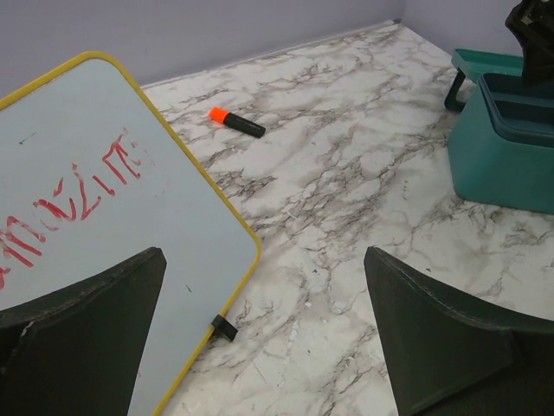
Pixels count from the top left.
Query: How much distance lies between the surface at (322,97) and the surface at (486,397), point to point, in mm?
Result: Approximately 661mm.
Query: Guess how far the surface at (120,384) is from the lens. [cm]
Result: Approximately 10.9cm.
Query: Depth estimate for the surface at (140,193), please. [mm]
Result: Approximately 319mm.
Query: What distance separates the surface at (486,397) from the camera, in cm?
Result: Approximately 6.6cm.
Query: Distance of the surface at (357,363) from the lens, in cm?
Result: Approximately 37.8cm.
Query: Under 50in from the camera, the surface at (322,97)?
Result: Yes.
